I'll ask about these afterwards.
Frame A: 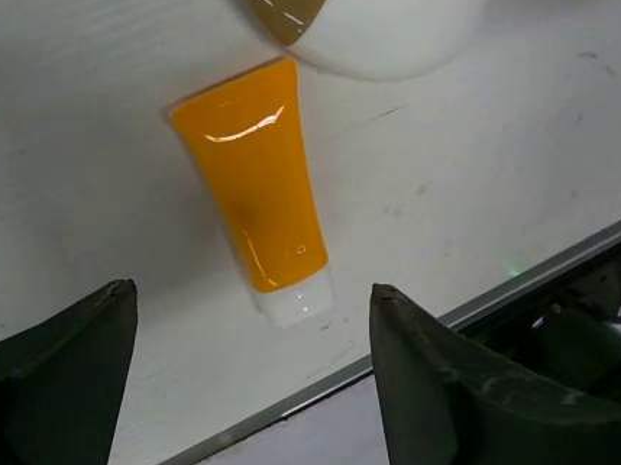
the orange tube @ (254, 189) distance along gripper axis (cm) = 6.1
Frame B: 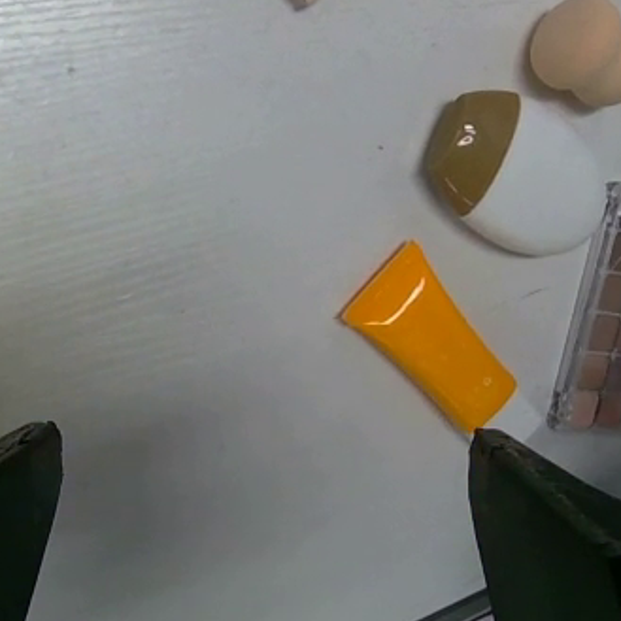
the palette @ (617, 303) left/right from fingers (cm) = 17.6 to the right
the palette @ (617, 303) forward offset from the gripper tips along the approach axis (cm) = 18.6
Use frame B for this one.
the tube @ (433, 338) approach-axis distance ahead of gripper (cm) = 13.5
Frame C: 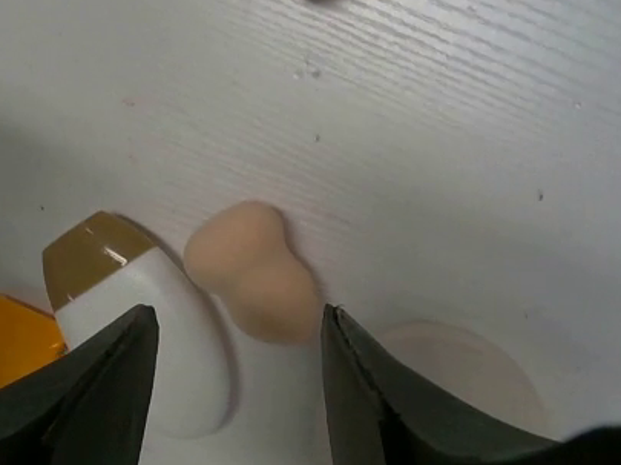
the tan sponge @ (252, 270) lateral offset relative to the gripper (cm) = 0.2 to the right
